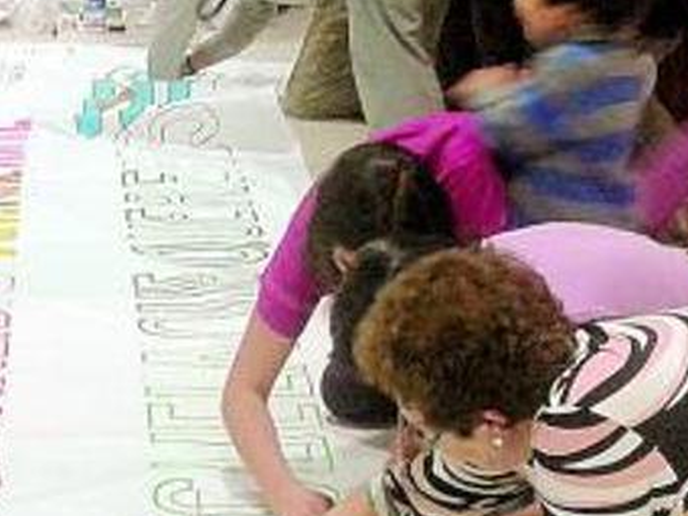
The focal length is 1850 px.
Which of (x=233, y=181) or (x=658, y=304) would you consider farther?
(x=233, y=181)

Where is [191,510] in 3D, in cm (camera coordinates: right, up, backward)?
(-19, -31, -230)

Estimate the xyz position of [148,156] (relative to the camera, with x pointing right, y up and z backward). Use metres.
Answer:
(-0.40, 0.21, -3.81)

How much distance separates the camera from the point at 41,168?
369 centimetres

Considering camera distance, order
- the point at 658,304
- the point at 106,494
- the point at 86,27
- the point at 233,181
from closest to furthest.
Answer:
the point at 658,304 < the point at 106,494 < the point at 233,181 < the point at 86,27

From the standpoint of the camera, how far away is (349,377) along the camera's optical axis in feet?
8.30

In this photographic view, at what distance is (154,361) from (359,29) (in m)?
0.93

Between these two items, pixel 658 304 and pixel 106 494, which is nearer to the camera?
pixel 658 304

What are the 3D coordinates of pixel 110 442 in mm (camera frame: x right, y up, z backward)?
(-315, -249, -2486)

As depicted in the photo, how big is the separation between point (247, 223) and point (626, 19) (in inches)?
44.1

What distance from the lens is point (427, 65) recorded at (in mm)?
3419

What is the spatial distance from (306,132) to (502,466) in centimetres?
238

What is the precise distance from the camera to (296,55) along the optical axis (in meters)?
4.73

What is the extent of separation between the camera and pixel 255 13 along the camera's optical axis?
4.41 meters

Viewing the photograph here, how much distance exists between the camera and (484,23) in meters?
3.77

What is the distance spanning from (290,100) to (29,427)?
5.98 feet

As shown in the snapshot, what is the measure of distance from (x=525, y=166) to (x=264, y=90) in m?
2.09

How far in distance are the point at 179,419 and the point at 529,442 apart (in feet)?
3.37

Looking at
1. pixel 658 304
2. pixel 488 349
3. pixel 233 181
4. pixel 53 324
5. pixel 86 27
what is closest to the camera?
pixel 488 349

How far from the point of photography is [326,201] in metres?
2.13

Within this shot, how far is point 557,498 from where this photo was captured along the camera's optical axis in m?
1.61

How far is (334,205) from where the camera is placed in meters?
2.12

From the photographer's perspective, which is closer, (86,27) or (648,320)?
(648,320)
